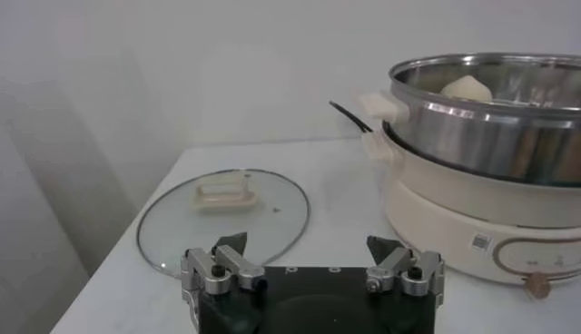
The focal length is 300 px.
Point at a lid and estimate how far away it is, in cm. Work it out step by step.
Position in the image: (231, 201)
Edge pixels: (137, 233), (309, 207)
Span in pixels = √((309 − 137)² + (233 − 207)²) = 174 px
Physical span ≈ 27.8 cm
Depth = focal length × physical span ÷ span in pixels = 300 × 27.8 ÷ 174 = 47.9 cm
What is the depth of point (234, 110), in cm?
69.6
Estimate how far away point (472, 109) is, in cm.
28.1
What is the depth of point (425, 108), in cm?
31.8
